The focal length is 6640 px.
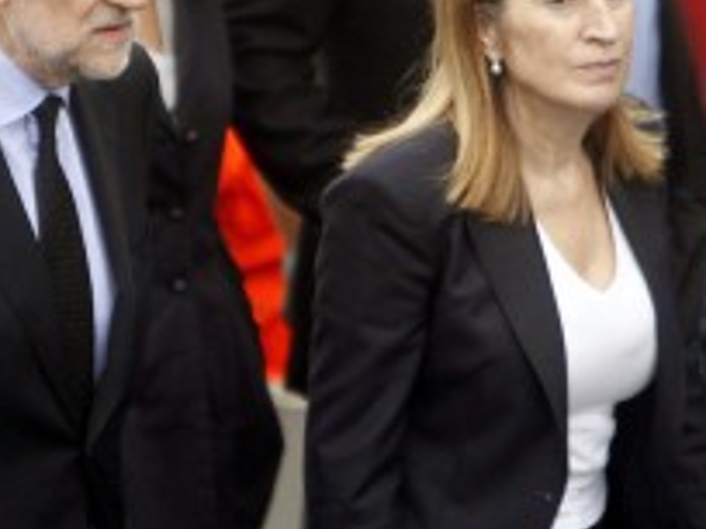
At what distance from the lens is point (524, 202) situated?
10127 millimetres

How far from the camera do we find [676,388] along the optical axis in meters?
10.3

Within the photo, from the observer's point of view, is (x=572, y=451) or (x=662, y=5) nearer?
(x=572, y=451)

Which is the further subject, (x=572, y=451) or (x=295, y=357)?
(x=295, y=357)

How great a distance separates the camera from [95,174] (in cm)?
1042

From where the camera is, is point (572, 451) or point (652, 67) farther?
point (652, 67)

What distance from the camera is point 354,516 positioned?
395 inches

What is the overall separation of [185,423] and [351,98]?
2.06 metres

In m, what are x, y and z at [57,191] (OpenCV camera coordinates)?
(-0.46, -0.11, 10.25)

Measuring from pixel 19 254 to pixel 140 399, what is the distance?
85 cm

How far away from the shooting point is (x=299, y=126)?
12.8 meters

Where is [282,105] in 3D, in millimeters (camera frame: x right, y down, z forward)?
(-137, -308, 12847)

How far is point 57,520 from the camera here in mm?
10153

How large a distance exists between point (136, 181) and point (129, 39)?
1.10 ft

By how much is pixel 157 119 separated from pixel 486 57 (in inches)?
34.5

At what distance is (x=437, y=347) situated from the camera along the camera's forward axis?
1008cm

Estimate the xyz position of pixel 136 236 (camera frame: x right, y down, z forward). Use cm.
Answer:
(-34, -4, 1052)

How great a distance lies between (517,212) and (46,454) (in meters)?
0.81

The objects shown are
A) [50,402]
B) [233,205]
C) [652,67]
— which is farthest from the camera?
[233,205]

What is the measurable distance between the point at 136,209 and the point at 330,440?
0.70m

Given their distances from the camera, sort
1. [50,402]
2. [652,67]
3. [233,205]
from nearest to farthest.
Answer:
[50,402] → [652,67] → [233,205]

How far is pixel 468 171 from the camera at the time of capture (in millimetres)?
10097

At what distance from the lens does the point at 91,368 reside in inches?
403
